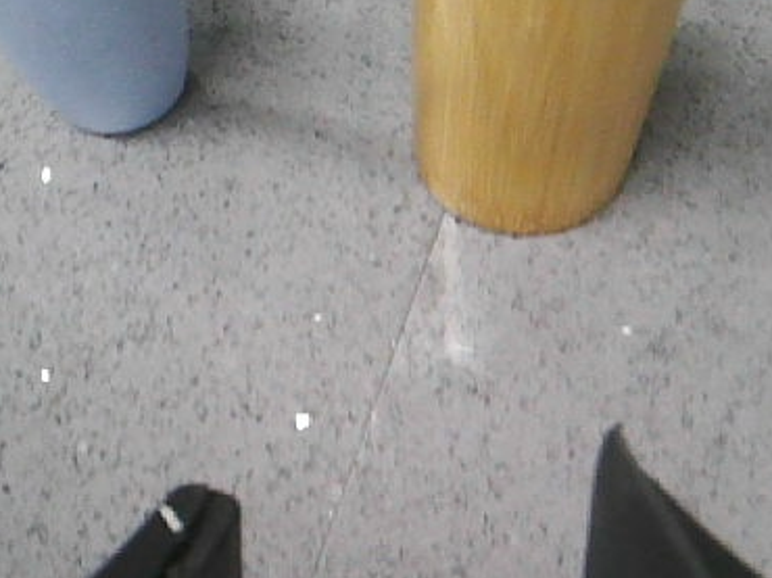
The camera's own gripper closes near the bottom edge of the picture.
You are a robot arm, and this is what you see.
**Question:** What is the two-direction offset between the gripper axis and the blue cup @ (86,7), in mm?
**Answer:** left by 98 millimeters, then up by 35 millimeters

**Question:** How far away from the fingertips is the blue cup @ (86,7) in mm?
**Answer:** ~253 millimeters

